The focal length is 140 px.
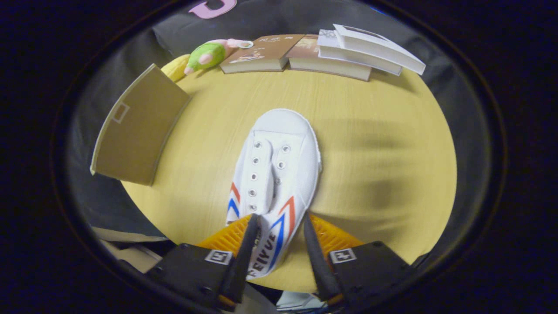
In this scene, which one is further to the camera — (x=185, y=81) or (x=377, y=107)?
(x=185, y=81)

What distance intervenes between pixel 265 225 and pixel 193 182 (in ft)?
0.522

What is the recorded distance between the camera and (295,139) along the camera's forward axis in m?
0.146

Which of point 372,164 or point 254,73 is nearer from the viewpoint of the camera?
point 372,164

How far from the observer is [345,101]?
195 millimetres

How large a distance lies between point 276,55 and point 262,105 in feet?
0.477

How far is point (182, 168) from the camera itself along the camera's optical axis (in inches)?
8.86

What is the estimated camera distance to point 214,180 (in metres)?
0.204

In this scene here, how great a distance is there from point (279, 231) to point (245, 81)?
316mm

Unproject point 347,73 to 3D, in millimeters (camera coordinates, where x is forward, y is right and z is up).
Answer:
(200, 124, 193)

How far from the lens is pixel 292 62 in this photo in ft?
0.717

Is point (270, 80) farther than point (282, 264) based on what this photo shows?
Yes

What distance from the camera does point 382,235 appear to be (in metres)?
0.136

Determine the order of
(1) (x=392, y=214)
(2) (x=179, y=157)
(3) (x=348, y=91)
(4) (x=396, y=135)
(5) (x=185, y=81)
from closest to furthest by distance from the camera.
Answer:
(1) (x=392, y=214), (4) (x=396, y=135), (3) (x=348, y=91), (2) (x=179, y=157), (5) (x=185, y=81)

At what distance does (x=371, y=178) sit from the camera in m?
0.164

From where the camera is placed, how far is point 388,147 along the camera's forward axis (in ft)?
0.543

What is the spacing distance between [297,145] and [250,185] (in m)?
0.068

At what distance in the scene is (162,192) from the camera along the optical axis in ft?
0.722

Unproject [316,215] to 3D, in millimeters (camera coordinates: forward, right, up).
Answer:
(164, 42, -76)

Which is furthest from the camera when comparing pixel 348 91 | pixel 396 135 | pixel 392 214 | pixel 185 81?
pixel 185 81

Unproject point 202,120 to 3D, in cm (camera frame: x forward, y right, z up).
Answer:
(25.1, -16.7, 10.1)

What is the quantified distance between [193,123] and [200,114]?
0.028 m

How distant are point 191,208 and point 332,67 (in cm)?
38.8
